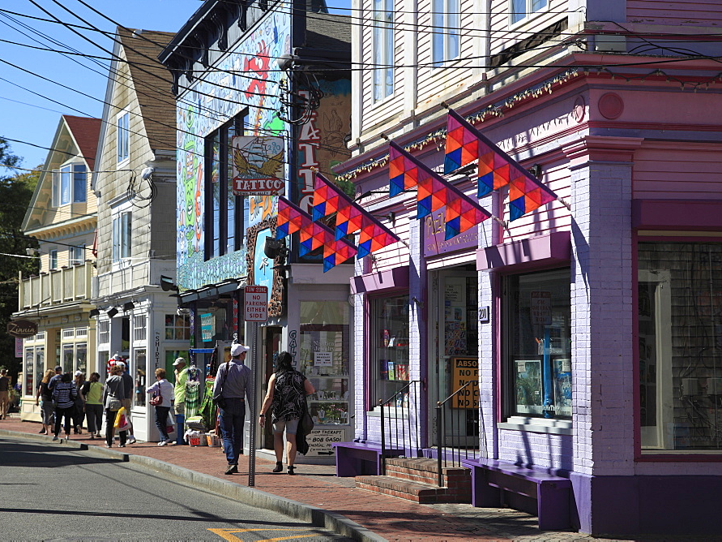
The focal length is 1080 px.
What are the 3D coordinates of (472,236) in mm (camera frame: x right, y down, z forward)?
(1419, -440, 13774)

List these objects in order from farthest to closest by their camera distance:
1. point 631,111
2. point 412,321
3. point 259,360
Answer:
point 259,360 → point 412,321 → point 631,111

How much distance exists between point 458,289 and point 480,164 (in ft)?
12.2

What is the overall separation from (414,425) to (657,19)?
6.70 metres

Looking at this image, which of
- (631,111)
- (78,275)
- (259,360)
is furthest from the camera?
(78,275)

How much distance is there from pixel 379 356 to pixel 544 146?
6134 millimetres

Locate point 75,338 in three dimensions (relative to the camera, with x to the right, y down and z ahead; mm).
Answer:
(-10104, 2397, 37942)

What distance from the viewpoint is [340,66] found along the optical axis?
20231 millimetres

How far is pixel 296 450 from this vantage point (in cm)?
1683

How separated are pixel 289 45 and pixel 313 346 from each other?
562cm

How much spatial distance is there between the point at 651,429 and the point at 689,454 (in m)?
0.44

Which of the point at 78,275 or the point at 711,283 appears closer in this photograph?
the point at 711,283

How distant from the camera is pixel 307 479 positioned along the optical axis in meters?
15.8

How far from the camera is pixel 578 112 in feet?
36.4

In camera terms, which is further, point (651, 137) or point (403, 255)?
point (403, 255)

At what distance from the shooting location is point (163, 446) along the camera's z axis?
2412 centimetres

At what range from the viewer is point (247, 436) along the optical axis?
20.9m

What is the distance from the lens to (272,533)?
11.0 meters

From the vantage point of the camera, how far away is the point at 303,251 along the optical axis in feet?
62.2

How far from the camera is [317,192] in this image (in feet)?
53.5

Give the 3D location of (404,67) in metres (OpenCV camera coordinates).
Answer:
(0.64, -2.95, 15.65)

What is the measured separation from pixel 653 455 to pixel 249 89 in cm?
1366
